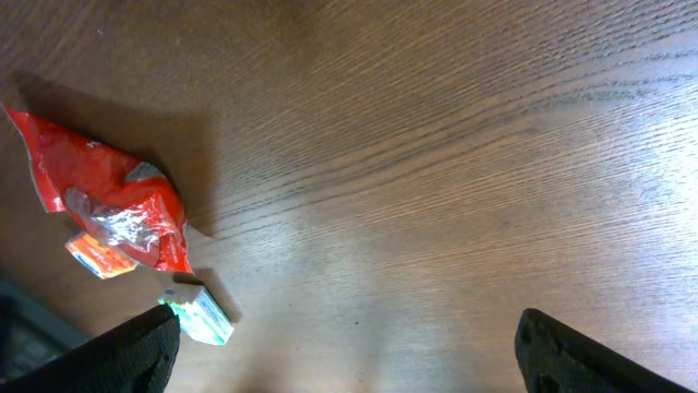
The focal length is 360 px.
**Is the spot at pixel (566, 131) further back in the scene than the spot at pixel (49, 102)?**
no

**Which of these is closer to the viewer: the spot at pixel (530, 112) or the spot at pixel (341, 146)?**
the spot at pixel (530, 112)

**checking depth order, the spot at pixel (551, 111) or the spot at pixel (578, 312) nearer the camera?**
the spot at pixel (551, 111)

**Between the spot at pixel (551, 111) and the spot at pixel (49, 102), what's the distance?**
0.348m

**Estimate the distance from the camera to the spot at pixel (83, 210).**
0.261m

**Estimate, in the real 3D scene, the distance from the spot at pixel (566, 131) to the spot at pixel (530, 112).**
0.020m

**Measure how far the spot at pixel (341, 146) and the spot at pixel (83, 210) are from each other.**
0.202m

